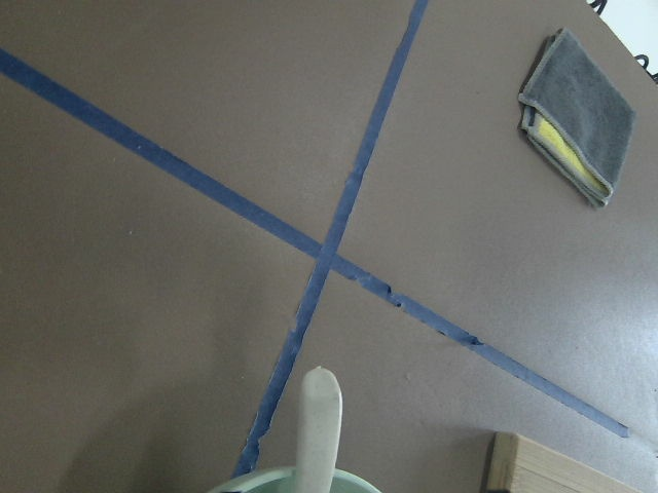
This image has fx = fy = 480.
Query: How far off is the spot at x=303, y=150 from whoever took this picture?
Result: 28.1 cm
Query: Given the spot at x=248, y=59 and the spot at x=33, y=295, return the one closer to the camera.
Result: the spot at x=33, y=295
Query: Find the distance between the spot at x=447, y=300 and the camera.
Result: 32.1 cm
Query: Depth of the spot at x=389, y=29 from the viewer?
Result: 33.4 cm
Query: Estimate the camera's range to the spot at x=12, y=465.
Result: 18.6 cm
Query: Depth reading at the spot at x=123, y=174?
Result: 22.6 cm
